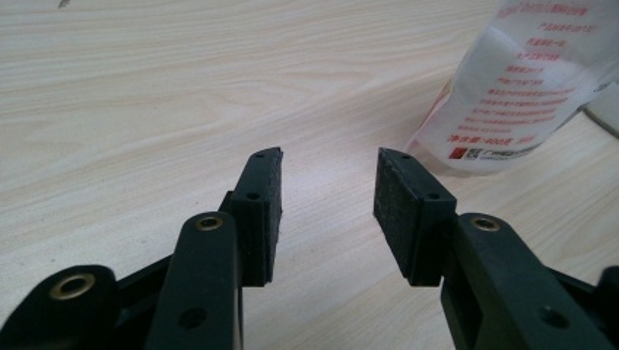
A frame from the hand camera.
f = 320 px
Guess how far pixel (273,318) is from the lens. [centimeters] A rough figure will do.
13 centimeters
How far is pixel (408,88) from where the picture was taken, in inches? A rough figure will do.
10 inches
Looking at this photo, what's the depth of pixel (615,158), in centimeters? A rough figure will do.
24 centimeters
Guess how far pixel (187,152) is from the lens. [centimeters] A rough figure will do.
17 centimeters
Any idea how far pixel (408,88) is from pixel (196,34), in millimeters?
166 millimeters
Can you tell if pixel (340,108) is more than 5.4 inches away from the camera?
yes
